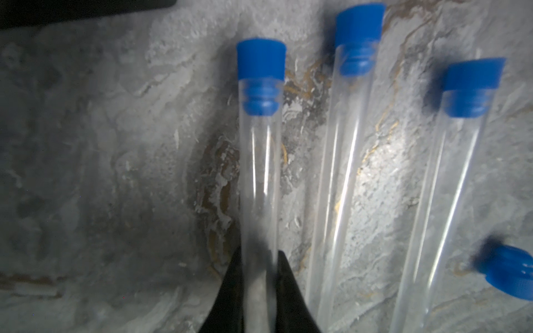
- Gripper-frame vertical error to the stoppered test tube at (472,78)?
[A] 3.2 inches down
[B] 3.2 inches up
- [B]
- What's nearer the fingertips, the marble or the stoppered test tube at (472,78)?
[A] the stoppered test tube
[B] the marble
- [B]
